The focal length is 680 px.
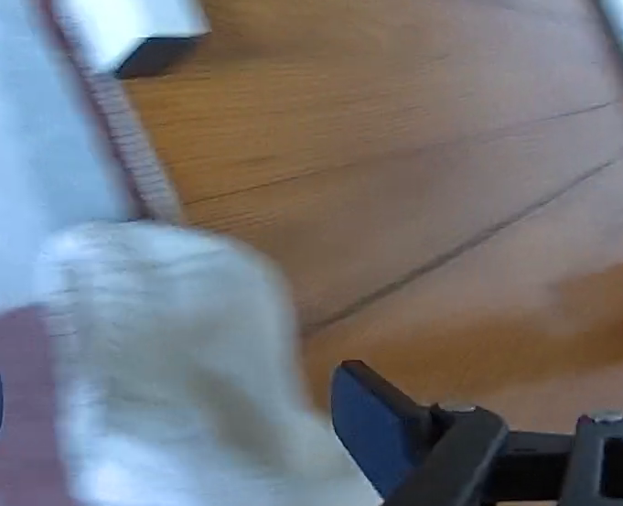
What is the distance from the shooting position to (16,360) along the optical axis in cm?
22.1

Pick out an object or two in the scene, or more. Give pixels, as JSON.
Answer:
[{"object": "ribbed sleeve cuff", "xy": [170, 308]}]

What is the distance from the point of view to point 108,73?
272mm

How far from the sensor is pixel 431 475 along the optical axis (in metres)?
0.086

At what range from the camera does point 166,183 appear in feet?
0.925

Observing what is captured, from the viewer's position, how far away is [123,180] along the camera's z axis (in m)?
0.270

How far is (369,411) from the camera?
124 millimetres
